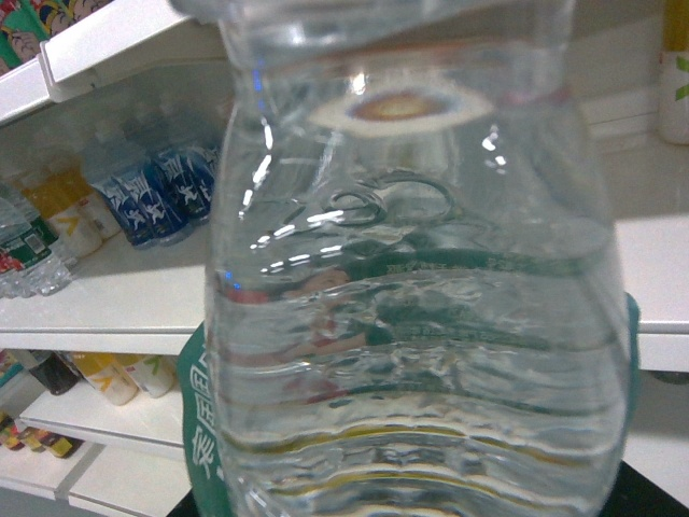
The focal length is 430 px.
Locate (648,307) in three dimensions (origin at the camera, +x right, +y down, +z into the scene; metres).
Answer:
(0.214, 0.029, 0.309)

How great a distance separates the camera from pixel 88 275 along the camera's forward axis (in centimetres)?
79.6

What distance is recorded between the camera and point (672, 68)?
1.426ft

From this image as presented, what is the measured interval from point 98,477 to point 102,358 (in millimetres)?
491

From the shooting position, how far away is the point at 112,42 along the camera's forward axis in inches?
10.93

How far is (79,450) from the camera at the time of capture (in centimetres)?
125.5

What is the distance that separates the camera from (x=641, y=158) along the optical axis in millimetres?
479

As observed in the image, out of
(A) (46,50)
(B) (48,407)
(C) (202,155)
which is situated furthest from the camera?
(B) (48,407)

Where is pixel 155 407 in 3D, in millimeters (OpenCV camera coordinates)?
(-405, 288, 881)

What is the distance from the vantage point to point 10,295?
0.84 m

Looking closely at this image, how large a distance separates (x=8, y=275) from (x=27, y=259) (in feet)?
0.26

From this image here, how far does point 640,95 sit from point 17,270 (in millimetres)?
975

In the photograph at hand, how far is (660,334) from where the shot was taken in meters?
0.29

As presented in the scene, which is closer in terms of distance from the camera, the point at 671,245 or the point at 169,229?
the point at 671,245

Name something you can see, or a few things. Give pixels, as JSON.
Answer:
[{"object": "green label", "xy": [416, 324]}]

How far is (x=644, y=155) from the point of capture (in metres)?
0.48

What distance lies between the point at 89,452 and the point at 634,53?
1534mm

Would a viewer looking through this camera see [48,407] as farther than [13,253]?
Yes
